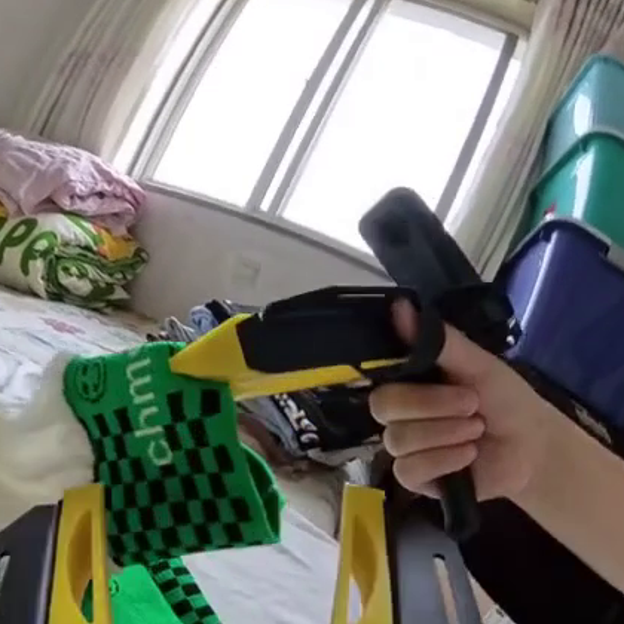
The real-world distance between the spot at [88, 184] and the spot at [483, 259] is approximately 179 cm.
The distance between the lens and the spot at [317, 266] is 220 cm.
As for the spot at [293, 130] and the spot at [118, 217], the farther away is the spot at [293, 130].
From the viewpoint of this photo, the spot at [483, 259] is 184 cm away.
